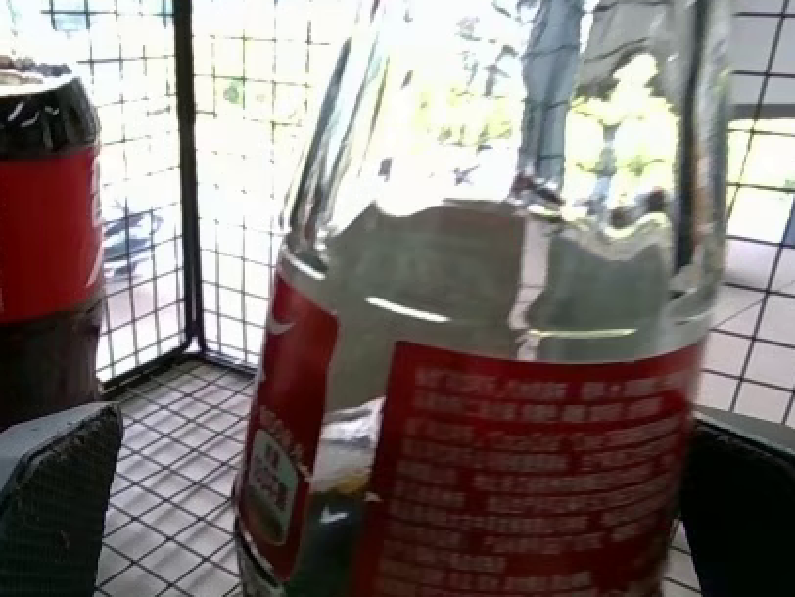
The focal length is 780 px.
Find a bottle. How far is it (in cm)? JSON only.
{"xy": [431, 388], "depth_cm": 6.7}
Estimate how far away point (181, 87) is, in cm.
26.8
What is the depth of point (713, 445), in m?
0.081
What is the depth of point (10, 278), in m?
0.145
